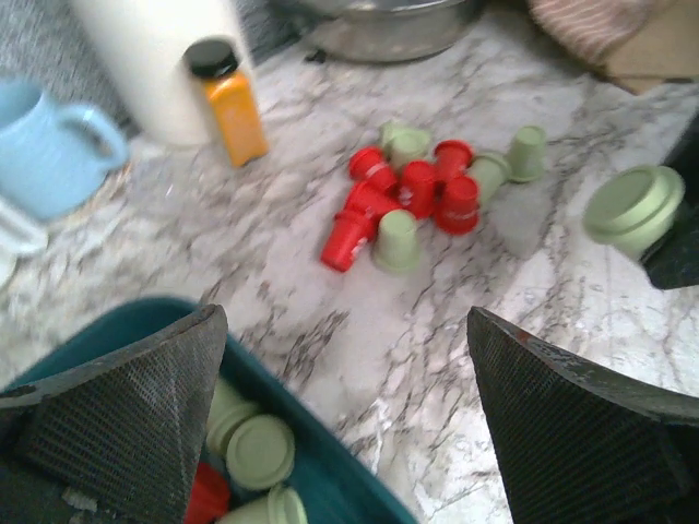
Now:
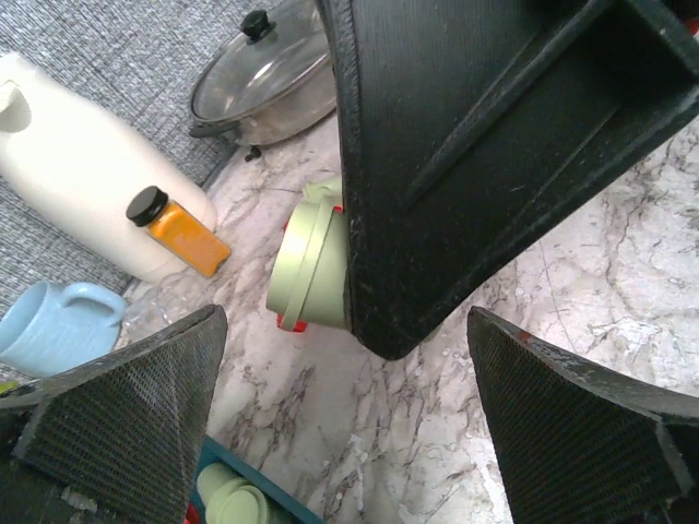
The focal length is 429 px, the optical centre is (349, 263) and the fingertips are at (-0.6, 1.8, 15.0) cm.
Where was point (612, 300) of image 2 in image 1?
[663, 367]
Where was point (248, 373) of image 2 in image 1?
[265, 291]
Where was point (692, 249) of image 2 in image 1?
out of view
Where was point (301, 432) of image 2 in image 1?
[320, 376]
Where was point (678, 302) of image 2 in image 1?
out of view
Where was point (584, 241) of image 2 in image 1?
[651, 304]
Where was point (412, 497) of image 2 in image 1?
[432, 480]
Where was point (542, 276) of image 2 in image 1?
[604, 319]
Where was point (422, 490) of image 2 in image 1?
[443, 477]
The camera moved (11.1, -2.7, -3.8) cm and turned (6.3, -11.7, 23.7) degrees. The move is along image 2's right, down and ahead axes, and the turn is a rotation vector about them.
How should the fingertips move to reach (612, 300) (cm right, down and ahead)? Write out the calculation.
Same point in image 1: (663, 367)
Lens distortion: small
Without the rotation = (663, 367) rotated by (-6.3, 11.7, -23.7) degrees = (862, 255)
Parallax in x = 862 - 612 = 250 px
Pixels from centre = 862 - 349 = 513 px
Depth = (focal length * move right - pixels from centre * move ahead) / parallax = (429 * 11.1 - 513 * (-3.8)) / 250 = (4761.9 - (-1949.4)) / 250 = 6711.3 / 250 = 26.8 cm
Right of the camera: about 16.6 cm
Down from the camera: about 2.4 cm
Offset = (right, down, depth) - fingertips = (16.6, 2.4, 26.8) - (-0.6, 1.8, 15.0) = (17.2, 0.6, 11.8) cm
Is that point where the fingertips would close? no
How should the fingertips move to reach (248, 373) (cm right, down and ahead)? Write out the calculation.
Same point in image 1: (265, 291)
Lens distortion: small
Without the rotation = (265, 291) rotated by (-6.3, 11.7, -23.7) degrees = (379, 351)
Parallax in x = 379 - 248 = 131 px
Pixels from centre = 379 - 349 = 30 px
Depth = (focal length * move right - pixels from centre * move ahead) / parallax = (429 * 11.1 - 30 * (-3.8)) / 131 = (4761.9 - (-114)) / 131 = 4875.9 / 131 = 37.2 cm
Right of the camera = (x - centre x) * depth / focal length = (248 - 349) * 37.2 / 429 = -8.8 cm
Down from the camera = (y - centre y) * depth / focal length = (373 - 263) * 37.2 / 429 = 9.5 cm
Offset = (right, down, depth) - fingertips = (-8.8, 9.5, 37.2) - (-0.6, 1.8, 15.0) = (-8.2, 7.7, 22.2) cm
Is that point where the fingertips would close? no
